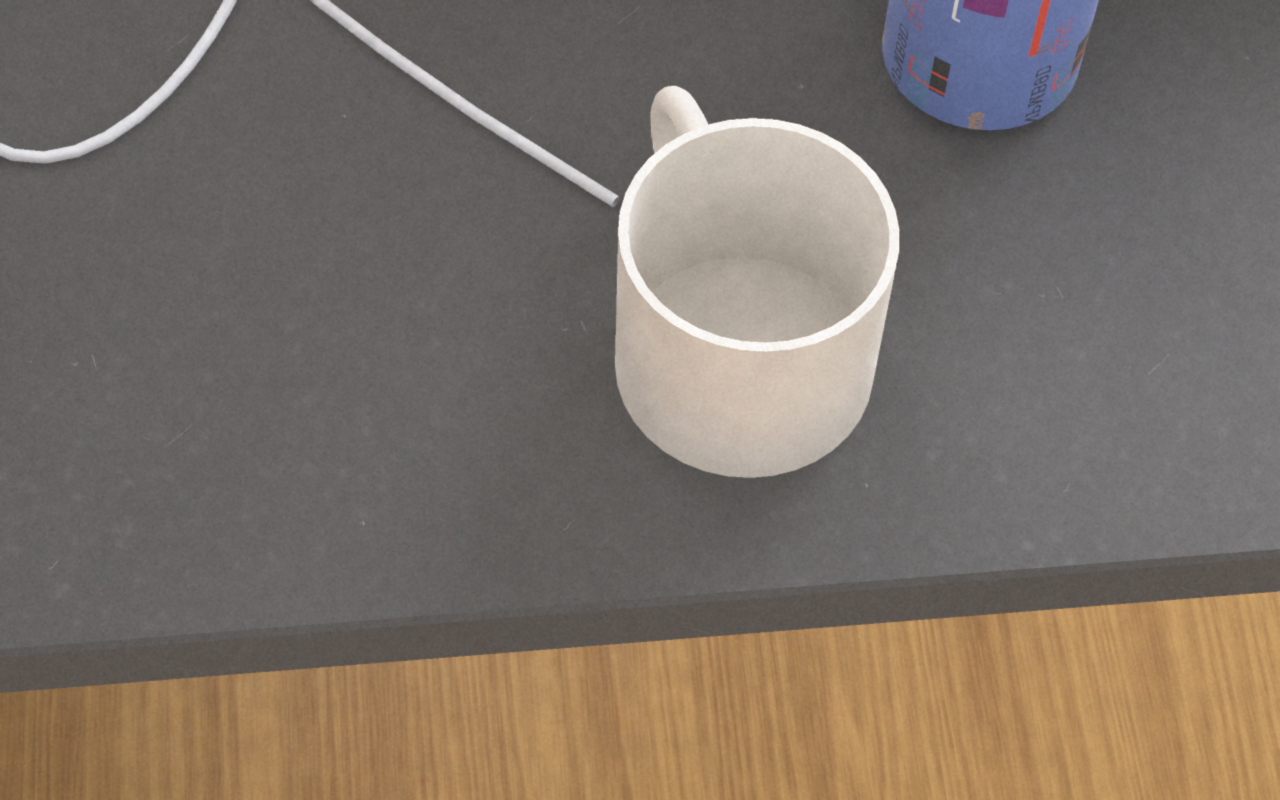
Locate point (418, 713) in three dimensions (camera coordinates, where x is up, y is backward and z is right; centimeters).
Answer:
(-21.5, -171.3, -15.2)

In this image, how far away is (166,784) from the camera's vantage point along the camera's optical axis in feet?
5.522

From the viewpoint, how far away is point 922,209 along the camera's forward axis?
86.6cm

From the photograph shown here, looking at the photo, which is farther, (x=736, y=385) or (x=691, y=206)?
(x=691, y=206)

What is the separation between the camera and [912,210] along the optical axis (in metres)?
0.866

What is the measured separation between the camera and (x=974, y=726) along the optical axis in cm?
171.7

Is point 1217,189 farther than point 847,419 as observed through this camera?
Yes

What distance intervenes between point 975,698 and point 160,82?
3.235 ft

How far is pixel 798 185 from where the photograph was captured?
80.8 centimetres

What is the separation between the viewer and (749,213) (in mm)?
827

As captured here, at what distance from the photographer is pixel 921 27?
2.783 feet

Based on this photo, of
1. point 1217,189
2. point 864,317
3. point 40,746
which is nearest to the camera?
point 864,317

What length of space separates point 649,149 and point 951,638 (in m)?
0.936

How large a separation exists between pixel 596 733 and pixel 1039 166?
35.61 inches

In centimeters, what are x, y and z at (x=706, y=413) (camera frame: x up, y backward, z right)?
(-0.4, -78.0, 2.1)

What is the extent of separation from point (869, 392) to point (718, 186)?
84 millimetres

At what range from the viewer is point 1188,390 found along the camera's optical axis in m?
0.831

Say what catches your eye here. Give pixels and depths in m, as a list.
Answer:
- mug [750,274]: 0.846 m
